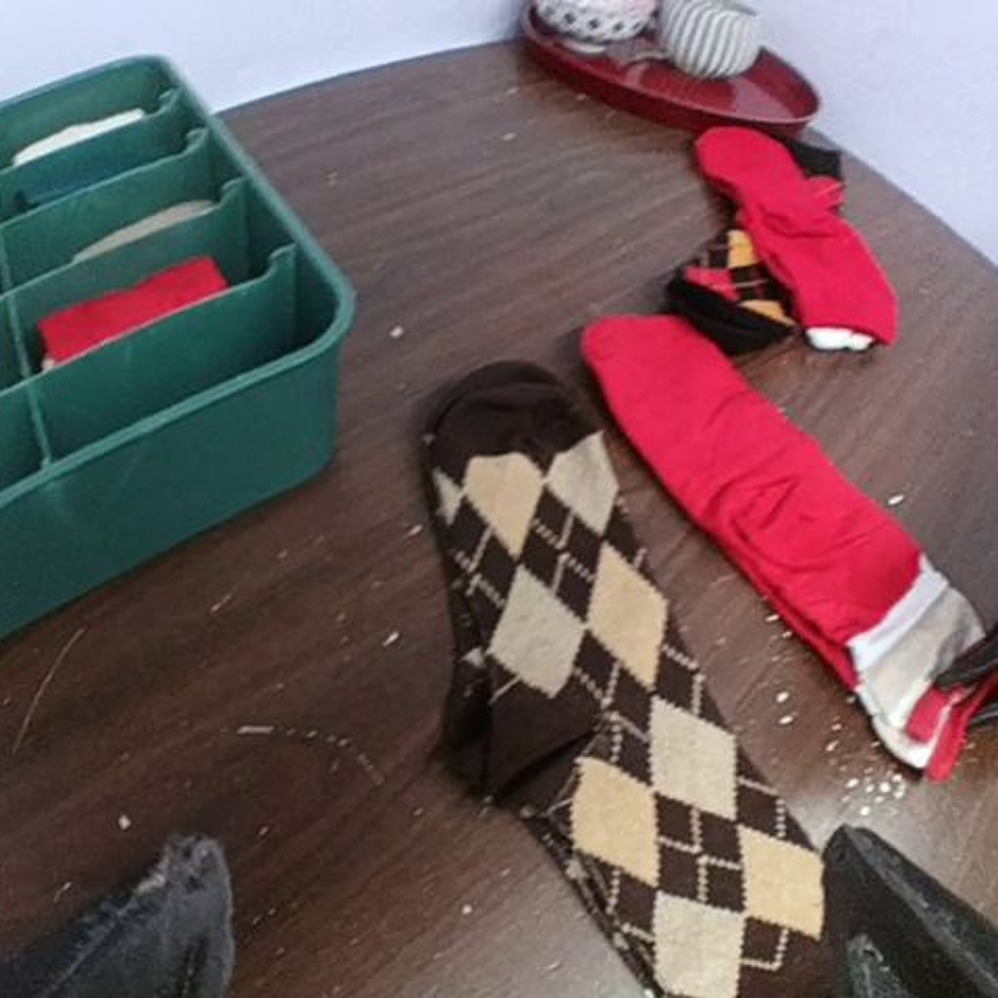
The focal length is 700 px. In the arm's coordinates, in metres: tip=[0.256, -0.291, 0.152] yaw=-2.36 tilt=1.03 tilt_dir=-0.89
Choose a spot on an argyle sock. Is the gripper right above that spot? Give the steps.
Argyle sock: at (583, 722)
Where the gripper would land: (463, 904)
Offset right in the image ≈ 0.039 m
Offset up in the image ≈ 0.064 m
Image right, in the arm's axes = (cos(yaw), sin(yaw)) = (cos(-2.36), sin(-2.36)) = (-0.710, -0.704)
Image up, in the arm's axes = (-sin(yaw), cos(yaw)) = (0.704, -0.710)
Move = offset right · image right + offset up · image up = 0.039 · (-0.710, -0.704) + 0.064 · (0.704, -0.710) = (0.017, -0.073) m
New position = tip + move = (0.256, -0.291) + (0.017, -0.073) = (0.273, -0.364) m
Distance to move = √(0.017² + (-0.073)²) = 0.075 m
Lined up (within 0.02 m)? 0.075 ≥ 0.02, so no
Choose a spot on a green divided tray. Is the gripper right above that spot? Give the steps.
Green divided tray: at (11, 514)
Where the gripper would land: (463, 904)
Offset right in the image ≈ -0.152 m
Offset up in the image ≈ 0.089 m
Image right, in the arm's axes = (cos(yaw), sin(yaw)) = (cos(-2.36), sin(-2.36)) = (-0.710, -0.704)
Image up, in the arm's axes = (-sin(yaw), cos(yaw)) = (0.704, -0.710)
Move = offset right · image right + offset up · image up = -0.152 · (-0.710, -0.704) + 0.089 · (0.704, -0.710) = (0.171, 0.044) m
New position = tip + move = (0.256, -0.291) + (0.171, 0.044) = (0.427, -0.247) m
Distance to move = √(0.171² + 0.044²) = 0.177 m
Lined up (within 0.02 m)? 0.177 ≥ 0.02, so no
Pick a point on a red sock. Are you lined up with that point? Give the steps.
Red sock: at (816, 254)
Where the gripper would land: (463, 904)
Offset right in the image ≈ 0.204 m
Offset up in the image ≈ 0.361 m
Image right, in the arm's axes = (cos(yaw), sin(yaw)) = (cos(-2.36), sin(-2.36)) = (-0.710, -0.704)
Image up, in the arm's axes = (-sin(yaw), cos(yaw)) = (0.704, -0.710)
Move = offset right · image right + offset up · image up = 0.204 · (-0.710, -0.704) + 0.361 · (0.704, -0.710) = (0.109, -0.400) m
New position = tip + move = (0.256, -0.291) + (0.109, -0.400) = (0.365, -0.691) m
Distance to move = √(0.109² + (-0.400)²) = 0.415 m
Lined up (within 0.02 m)? 0.415 ≥ 0.02, so no
